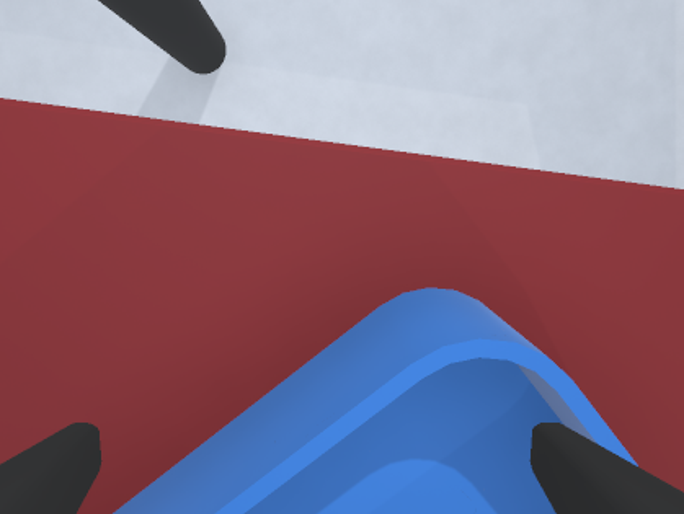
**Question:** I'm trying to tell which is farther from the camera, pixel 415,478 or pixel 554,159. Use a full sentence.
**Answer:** Comparing how far pixel 415,478 and pixel 554,159 are from the camera, the farther is pixel 554,159.

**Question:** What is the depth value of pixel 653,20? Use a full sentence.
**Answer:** Pixel 653,20 is at a depth of 1.061 metres.

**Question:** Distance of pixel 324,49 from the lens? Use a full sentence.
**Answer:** The z-distance from the camera to pixel 324,49 is 1.020 metres.

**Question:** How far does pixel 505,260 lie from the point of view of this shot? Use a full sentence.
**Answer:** In camera coordinates, pixel 505,260 has a depth of 0.176 metres.

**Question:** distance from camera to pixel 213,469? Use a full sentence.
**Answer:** Relative to the camera, pixel 213,469 sits at a depth of 0.156 metres.

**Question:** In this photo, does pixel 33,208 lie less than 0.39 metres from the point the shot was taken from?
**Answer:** Yes

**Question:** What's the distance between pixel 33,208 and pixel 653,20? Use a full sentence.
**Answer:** The estimated distance from pixel 653,20 to pixel 33,208 is 1.210 metres.

